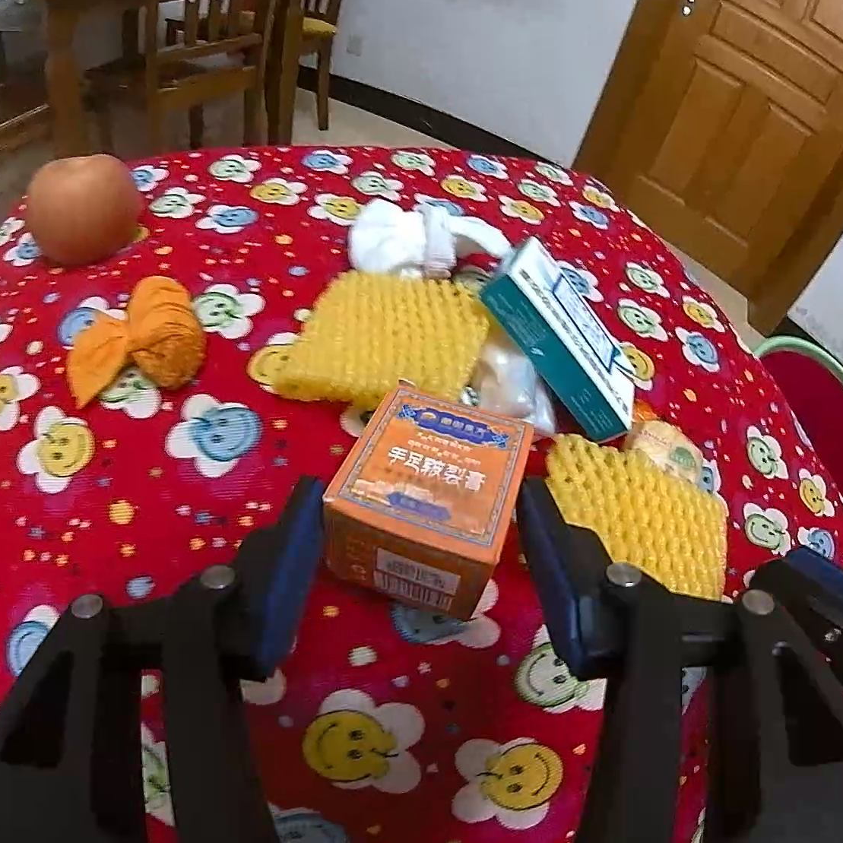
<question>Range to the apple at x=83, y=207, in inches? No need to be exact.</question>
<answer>8 inches.</answer>
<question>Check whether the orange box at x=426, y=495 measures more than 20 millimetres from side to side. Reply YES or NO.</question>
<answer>YES</answer>
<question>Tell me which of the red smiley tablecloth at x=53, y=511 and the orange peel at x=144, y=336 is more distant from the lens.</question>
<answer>I think the orange peel.</answer>
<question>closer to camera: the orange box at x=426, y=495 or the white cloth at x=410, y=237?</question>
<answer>The orange box is closer to the camera.</answer>
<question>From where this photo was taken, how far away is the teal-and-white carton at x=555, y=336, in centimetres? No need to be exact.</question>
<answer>Estimated at 18 centimetres.</answer>
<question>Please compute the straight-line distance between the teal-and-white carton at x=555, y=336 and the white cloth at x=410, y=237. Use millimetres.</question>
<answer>It's about 95 millimetres.</answer>
